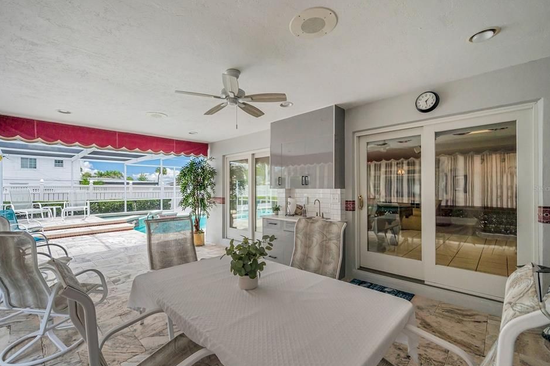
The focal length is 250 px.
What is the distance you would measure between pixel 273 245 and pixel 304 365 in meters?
3.07

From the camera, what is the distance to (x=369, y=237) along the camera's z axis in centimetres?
359

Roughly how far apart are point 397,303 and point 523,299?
66 centimetres

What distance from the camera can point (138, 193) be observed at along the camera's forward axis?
10359 mm

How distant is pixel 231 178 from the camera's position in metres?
5.82

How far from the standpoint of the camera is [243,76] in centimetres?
257

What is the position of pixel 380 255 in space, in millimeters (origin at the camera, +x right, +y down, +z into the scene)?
(1451, 1001, 3459)

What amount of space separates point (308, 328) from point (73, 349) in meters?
2.11

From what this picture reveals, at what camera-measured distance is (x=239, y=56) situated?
7.20 feet

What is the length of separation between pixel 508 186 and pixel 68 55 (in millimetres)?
4378

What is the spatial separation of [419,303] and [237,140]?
429 cm

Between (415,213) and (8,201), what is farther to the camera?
(8,201)

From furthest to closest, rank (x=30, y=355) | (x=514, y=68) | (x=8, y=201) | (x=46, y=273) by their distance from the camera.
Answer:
(x=8, y=201)
(x=46, y=273)
(x=514, y=68)
(x=30, y=355)

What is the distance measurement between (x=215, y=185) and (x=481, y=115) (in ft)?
16.2

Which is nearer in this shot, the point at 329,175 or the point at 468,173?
the point at 468,173

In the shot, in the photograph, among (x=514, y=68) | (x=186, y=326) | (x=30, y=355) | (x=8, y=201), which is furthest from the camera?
(x=8, y=201)

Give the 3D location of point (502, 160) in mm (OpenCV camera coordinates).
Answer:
(2360, -232, 2654)

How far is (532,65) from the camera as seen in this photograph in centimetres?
238

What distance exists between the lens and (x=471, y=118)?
9.16 feet

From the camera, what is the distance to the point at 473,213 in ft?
9.27

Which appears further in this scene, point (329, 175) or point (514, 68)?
point (329, 175)

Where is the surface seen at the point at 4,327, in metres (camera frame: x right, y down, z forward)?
(-2.60, 1.38, 2.27)

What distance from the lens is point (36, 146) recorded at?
23.8ft
